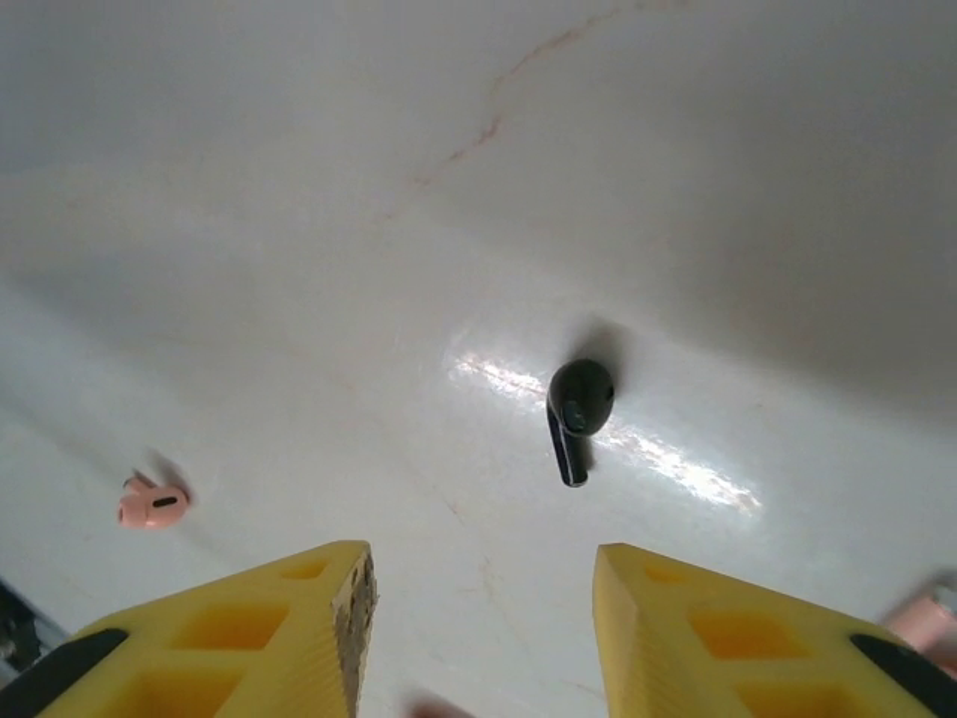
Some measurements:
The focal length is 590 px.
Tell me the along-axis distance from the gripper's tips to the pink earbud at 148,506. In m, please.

0.093

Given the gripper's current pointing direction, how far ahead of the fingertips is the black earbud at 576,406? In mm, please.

29

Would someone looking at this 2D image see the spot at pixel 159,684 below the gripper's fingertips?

yes

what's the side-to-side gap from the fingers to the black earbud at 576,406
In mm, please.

18 to the right

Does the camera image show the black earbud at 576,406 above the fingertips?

yes

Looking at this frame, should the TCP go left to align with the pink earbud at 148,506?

yes

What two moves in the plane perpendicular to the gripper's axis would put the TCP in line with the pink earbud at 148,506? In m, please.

0.120 to the left; 0.069 down

